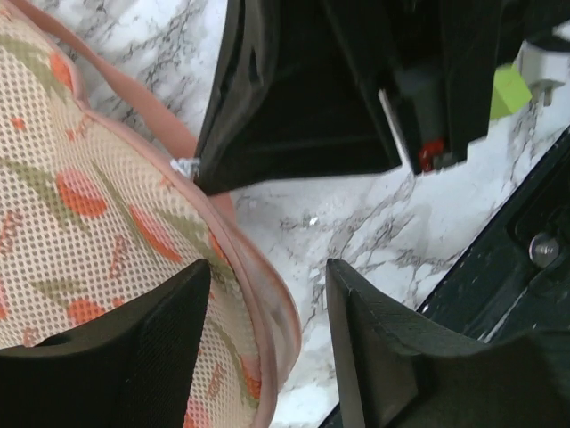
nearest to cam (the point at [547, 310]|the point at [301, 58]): The point at [301, 58]
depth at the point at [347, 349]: 104 millimeters
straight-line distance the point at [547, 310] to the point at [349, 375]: 313 millimeters
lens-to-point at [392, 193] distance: 298 millimeters
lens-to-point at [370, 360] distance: 78 millimeters
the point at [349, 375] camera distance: 101 millimeters
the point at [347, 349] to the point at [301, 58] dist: 75 millimeters
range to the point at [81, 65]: 245 millimeters
